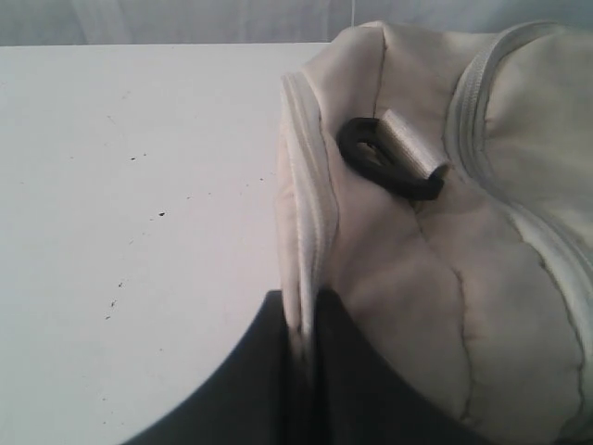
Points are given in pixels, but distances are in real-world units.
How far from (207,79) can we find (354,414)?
525 mm

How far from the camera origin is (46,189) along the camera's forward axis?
0.412 meters

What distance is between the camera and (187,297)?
1.103 ft

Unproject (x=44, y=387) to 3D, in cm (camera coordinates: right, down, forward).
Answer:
(-15.6, 11.6, 28.8)

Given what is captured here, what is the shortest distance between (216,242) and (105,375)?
0.125 m

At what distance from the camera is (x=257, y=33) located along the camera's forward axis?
634 millimetres

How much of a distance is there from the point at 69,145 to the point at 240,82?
200 millimetres

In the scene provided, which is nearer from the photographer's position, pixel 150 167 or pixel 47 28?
pixel 150 167

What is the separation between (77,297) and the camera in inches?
13.16

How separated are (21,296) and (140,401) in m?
0.127

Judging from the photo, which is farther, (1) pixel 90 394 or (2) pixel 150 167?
(2) pixel 150 167

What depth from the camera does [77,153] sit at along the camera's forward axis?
448 mm

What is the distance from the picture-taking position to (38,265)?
354 millimetres

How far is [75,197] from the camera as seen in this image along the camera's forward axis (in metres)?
0.406

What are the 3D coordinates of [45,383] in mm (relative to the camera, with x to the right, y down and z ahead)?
(-156, 114, 290)

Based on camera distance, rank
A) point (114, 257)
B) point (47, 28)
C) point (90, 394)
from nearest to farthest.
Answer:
point (90, 394), point (114, 257), point (47, 28)

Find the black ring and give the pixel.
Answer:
[384, 158]

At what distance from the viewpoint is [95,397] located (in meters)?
0.284
